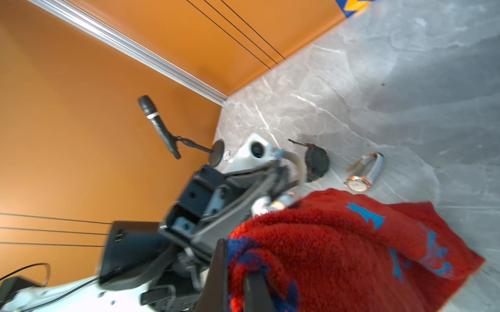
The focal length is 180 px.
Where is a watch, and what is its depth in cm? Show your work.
Pixel: (358, 182)
Endpoints: (352, 164), (375, 177)
Span in pixels = √((375 − 352)² + (177 − 164)²) = 26 px
True span ≈ 4.0 cm
Depth = focal length × true span ÷ span in pixels = 180 × 4.0 ÷ 26 = 27.7 cm
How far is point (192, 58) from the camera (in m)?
0.708
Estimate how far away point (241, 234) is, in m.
0.087
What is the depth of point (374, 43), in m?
0.338
